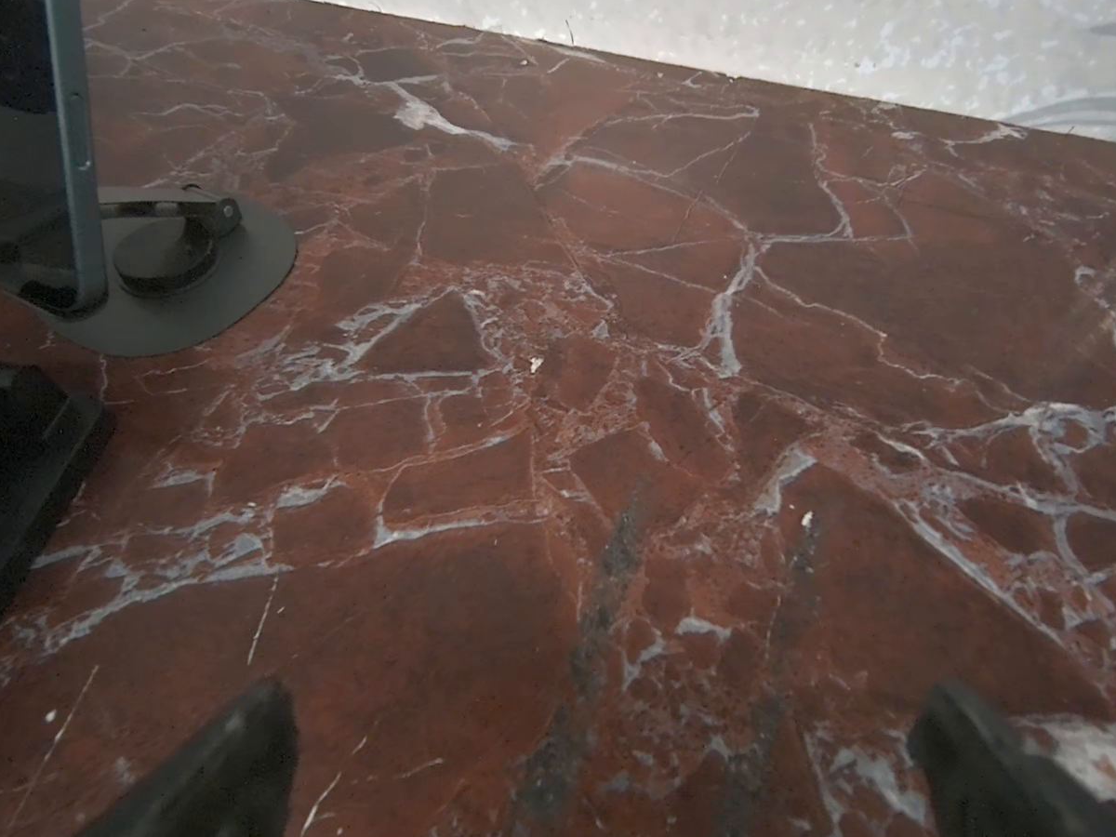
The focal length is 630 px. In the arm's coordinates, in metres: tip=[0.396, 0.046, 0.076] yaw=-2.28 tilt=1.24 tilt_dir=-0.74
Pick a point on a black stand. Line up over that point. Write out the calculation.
Black stand: pixel (203, 255)
Going straight down, the gripper lands at: (565, 809)
Offset right in the picture ≈ -0.140 m
Offset up in the picture ≈ 0.160 m
Picture right, in the arm's axes = (cos(yaw), sin(yaw)) = (cos(-2.28), sin(-2.28)) = (-0.651, -0.759)
Picture up, in the arm's axes = (-sin(yaw), cos(yaw)) = (0.759, -0.651)
Move = offset right · picture right + offset up · picture up = -0.140 · (-0.651, -0.759) + 0.160 · (0.759, -0.651) = (0.213, 0.002) m
Goal = tip + move = (0.396, 0.046) + (0.213, 0.002) = (0.609, 0.048) m
Distance to move = √(0.213² + 0.002²) = 0.213 m
Already lined up (within 0.02 m)? 0.213 ≥ 0.02, so no
